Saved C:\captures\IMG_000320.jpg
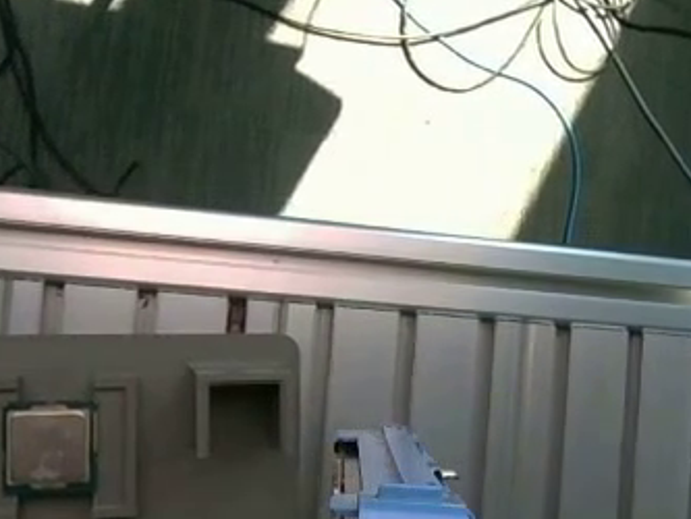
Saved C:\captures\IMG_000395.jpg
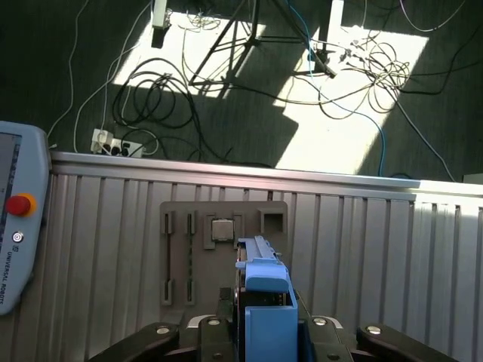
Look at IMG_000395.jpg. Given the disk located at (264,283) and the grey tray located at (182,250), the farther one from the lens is the grey tray.
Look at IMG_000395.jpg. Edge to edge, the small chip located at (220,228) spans 0.035 m.
